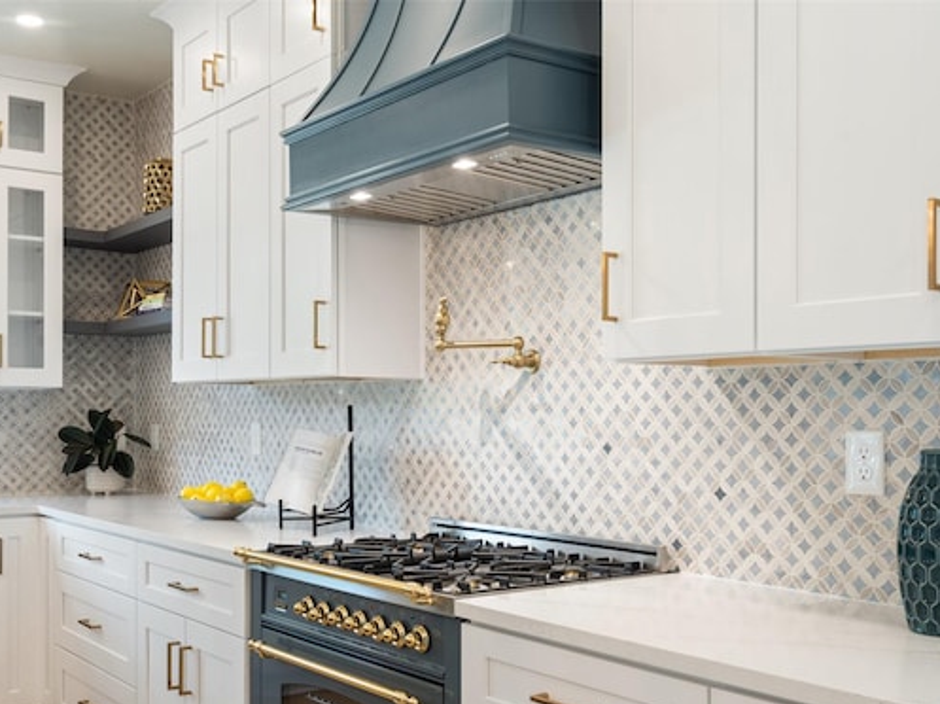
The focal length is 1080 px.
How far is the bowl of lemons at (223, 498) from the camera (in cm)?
354.7
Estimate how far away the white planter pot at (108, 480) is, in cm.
476.6
